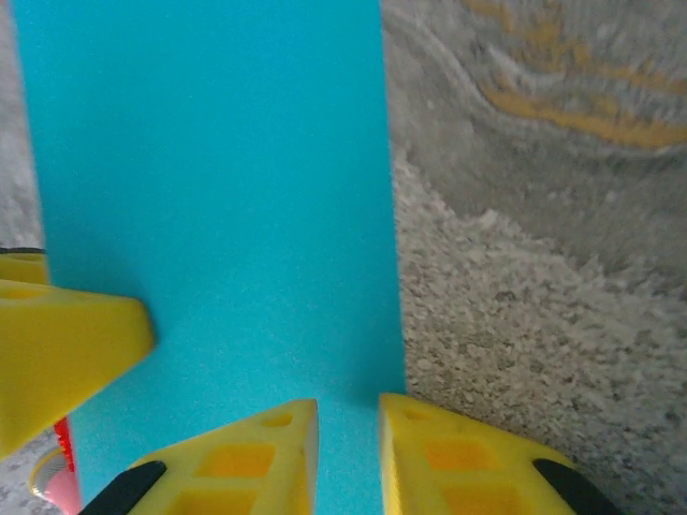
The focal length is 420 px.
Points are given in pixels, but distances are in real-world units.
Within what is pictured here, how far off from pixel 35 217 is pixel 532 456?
0.444m

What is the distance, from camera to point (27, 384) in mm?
88

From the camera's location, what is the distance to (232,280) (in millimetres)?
104

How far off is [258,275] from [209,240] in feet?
0.052

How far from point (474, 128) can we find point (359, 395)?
2.44 inches

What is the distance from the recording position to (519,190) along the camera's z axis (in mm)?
64

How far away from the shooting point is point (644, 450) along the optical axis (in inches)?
2.32

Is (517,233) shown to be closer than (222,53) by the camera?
Yes

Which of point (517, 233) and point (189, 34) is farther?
point (189, 34)

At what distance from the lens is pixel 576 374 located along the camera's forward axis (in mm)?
63

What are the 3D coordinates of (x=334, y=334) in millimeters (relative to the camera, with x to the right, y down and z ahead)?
(-2, 17, 95)

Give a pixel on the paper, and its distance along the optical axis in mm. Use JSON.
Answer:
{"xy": [216, 193], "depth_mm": 101}

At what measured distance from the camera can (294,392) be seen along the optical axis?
0.104m

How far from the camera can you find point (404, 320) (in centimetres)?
8.6

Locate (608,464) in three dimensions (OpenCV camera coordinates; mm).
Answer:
(40, 31, 63)

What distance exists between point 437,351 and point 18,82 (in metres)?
0.371

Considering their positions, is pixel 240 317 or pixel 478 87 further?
pixel 240 317

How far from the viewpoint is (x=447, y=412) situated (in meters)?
0.080
